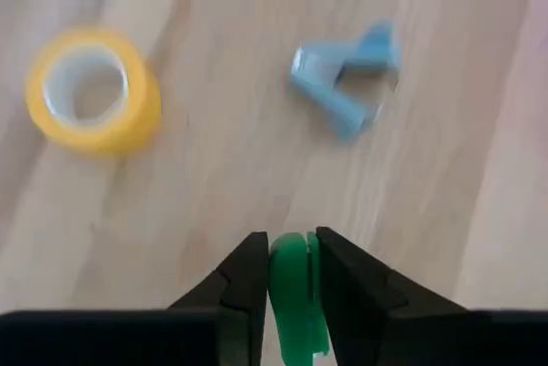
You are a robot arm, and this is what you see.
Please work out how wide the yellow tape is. It measures about 6.4 cm.
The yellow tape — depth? 16.0 cm or so.
